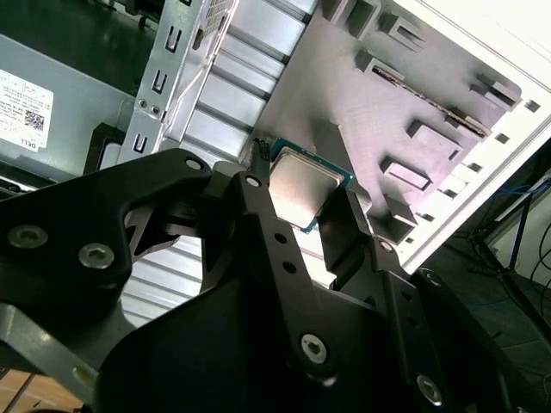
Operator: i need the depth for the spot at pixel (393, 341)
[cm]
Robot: 7.9 cm
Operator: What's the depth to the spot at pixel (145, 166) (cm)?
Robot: 9.9 cm
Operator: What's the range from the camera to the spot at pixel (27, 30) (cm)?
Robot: 28.3 cm
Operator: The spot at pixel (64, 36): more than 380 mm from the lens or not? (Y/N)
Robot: N
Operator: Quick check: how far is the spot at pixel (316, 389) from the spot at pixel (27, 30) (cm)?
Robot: 35.8 cm
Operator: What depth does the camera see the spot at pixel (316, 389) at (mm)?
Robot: 60 mm
